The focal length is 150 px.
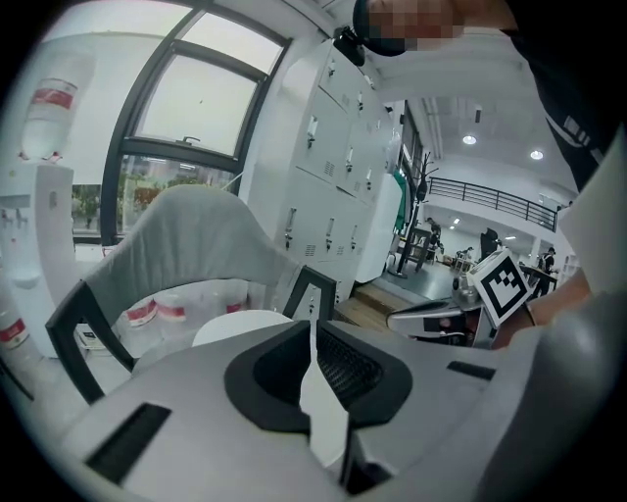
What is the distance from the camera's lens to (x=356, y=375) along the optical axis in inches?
2.37

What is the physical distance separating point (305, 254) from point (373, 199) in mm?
815

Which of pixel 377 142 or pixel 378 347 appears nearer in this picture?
pixel 378 347

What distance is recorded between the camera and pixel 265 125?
0.806m

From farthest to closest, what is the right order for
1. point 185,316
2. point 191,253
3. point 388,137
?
point 388,137 > point 185,316 > point 191,253

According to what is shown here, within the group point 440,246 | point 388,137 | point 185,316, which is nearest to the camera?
point 185,316

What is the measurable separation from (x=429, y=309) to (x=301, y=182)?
669 millimetres

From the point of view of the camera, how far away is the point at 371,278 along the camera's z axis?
5.046 ft

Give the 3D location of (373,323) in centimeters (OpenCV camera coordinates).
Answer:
(50.3, 62.3, 111.1)

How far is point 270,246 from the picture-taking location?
453 millimetres

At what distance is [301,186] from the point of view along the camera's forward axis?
2.192 feet

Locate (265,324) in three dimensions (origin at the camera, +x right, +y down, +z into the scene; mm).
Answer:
(-146, 227, 405)

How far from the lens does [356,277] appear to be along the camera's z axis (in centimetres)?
142.0

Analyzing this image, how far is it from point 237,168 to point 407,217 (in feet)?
7.438

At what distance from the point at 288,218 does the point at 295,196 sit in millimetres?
106

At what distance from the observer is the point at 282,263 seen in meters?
0.438

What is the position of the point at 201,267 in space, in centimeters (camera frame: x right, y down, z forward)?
(-32.7, 5.4, 37.0)

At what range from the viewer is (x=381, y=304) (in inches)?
49.30

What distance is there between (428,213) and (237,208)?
26.486ft

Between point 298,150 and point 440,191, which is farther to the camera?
point 440,191

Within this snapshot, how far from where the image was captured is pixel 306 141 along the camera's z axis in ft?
1.970

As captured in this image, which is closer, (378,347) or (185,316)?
(378,347)

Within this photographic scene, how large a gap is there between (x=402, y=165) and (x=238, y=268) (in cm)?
484.8
